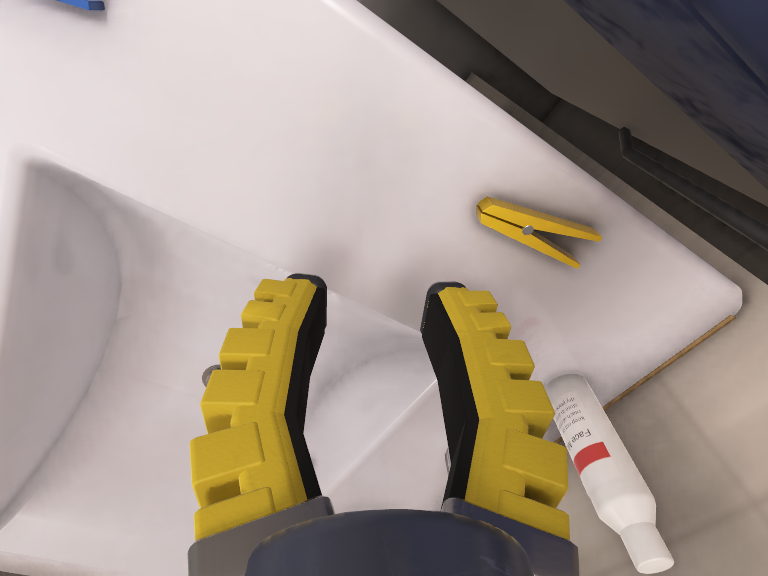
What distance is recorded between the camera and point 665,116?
39.3cm

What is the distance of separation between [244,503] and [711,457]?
28.1 cm

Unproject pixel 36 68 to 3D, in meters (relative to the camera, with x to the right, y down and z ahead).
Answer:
(-0.141, -0.089, 0.167)

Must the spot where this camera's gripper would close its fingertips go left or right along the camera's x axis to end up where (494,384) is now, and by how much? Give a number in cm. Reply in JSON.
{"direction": "right", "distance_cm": 2.8}

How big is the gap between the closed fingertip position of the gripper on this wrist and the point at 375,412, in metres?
0.234

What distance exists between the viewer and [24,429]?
347 mm

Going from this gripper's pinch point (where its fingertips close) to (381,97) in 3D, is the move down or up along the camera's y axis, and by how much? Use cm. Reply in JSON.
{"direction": "up", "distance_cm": 9.7}

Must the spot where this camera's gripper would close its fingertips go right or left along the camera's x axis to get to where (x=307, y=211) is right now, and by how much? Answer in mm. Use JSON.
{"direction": "left", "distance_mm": 36}

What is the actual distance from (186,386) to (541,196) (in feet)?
1.290

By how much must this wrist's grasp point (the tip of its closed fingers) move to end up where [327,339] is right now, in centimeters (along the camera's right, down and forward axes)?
(-5.0, 3.3, 25.6)

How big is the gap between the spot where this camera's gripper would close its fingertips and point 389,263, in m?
0.110

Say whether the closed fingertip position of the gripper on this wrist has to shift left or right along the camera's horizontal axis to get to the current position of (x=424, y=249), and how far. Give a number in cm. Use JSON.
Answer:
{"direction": "right", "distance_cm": 2.4}

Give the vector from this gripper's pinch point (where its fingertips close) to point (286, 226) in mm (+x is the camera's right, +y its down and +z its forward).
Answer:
(-48, -46, 90)

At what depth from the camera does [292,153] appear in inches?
7.50

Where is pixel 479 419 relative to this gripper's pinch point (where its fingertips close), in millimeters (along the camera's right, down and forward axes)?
(23, 14, -33)

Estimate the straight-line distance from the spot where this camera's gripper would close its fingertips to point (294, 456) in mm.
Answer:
50

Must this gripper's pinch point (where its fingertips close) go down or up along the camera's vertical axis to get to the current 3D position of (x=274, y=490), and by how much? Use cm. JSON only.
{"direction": "down", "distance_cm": 2.1}

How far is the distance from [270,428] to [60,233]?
238mm

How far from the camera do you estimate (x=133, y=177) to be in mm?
194

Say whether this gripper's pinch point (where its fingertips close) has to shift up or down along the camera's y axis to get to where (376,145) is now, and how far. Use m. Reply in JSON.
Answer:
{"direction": "up", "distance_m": 0.080}
